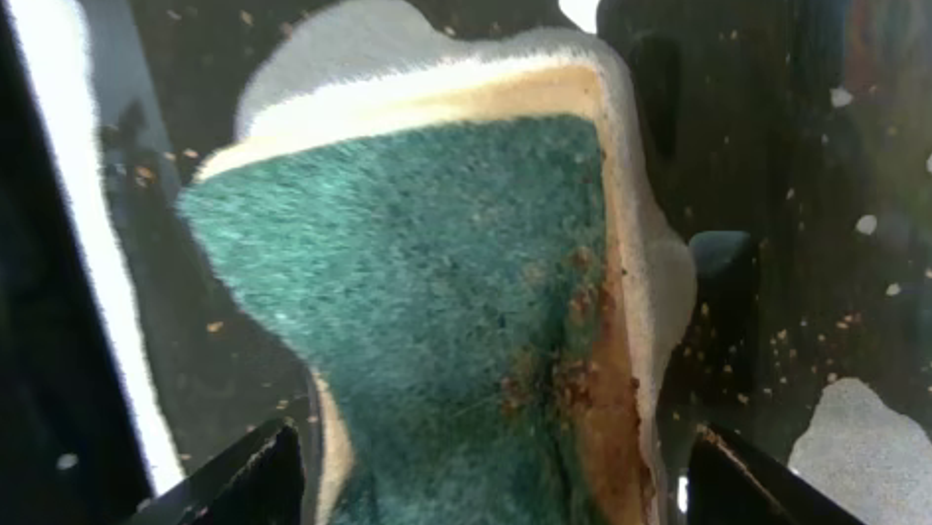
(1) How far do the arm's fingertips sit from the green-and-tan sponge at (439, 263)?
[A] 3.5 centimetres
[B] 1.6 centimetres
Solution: A
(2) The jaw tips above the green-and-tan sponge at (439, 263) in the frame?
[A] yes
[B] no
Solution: B
